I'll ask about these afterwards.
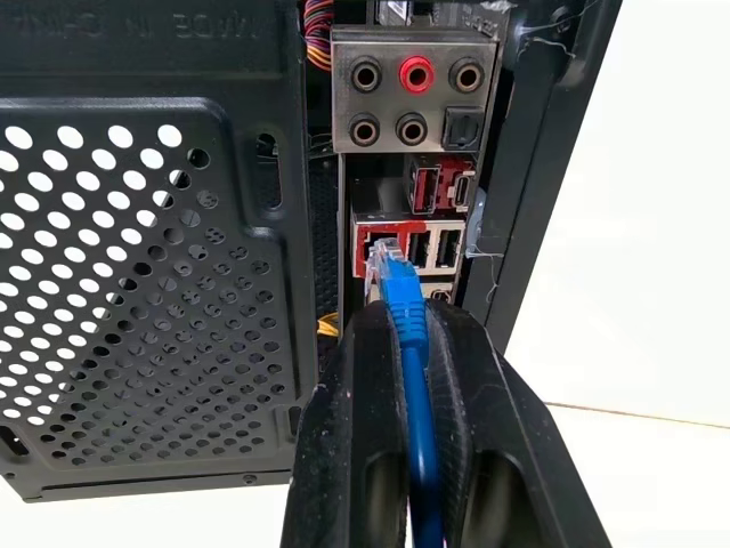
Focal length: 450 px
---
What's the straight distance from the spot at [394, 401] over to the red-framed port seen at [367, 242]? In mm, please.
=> ~83 mm
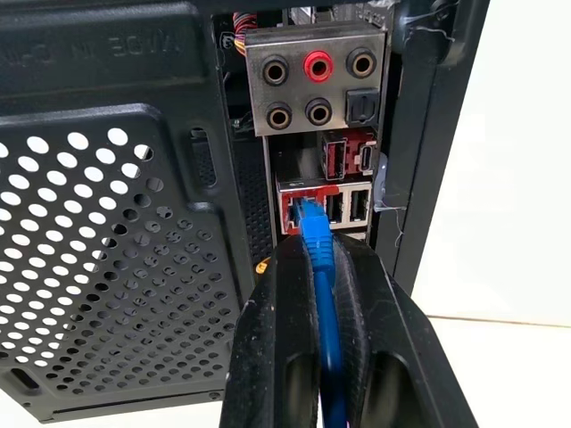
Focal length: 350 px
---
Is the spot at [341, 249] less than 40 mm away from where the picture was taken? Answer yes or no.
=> no
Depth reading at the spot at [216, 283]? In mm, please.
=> ~140 mm
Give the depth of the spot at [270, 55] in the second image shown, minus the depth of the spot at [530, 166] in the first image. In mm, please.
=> -33 mm
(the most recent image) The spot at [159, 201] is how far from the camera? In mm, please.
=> ~113 mm
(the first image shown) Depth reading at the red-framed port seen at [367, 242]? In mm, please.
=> ~141 mm
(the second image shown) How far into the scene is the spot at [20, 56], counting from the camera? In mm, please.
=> ~83 mm
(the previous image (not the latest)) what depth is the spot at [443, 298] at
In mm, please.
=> ~153 mm
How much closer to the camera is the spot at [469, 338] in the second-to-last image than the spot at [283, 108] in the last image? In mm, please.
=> 31 mm
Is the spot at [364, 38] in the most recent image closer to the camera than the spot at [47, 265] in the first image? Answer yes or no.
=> yes
